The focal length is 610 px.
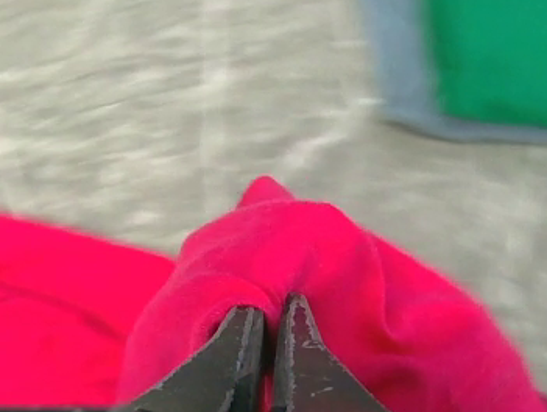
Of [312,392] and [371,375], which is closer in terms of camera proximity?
[312,392]

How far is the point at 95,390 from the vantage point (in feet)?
1.218

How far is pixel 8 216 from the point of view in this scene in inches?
16.37

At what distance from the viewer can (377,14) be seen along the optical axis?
52.6 cm

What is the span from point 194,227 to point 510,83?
0.855 ft

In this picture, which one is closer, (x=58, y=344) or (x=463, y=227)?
(x=58, y=344)

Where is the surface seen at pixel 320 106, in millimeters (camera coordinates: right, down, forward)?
(38, -80, 499)

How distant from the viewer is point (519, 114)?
0.466m

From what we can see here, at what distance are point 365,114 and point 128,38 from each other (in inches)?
7.78

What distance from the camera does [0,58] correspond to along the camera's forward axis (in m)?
0.463

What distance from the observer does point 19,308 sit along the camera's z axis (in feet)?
1.269

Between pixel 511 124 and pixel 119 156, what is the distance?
30.6cm

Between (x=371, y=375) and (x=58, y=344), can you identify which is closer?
(x=371, y=375)

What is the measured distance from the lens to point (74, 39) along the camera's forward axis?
1.570 feet

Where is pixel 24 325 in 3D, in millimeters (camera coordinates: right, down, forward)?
(-155, 74, 383)

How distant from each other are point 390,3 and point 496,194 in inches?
7.32

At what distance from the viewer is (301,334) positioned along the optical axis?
11.2 cm

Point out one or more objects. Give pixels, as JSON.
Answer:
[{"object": "red cloth", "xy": [407, 316]}]
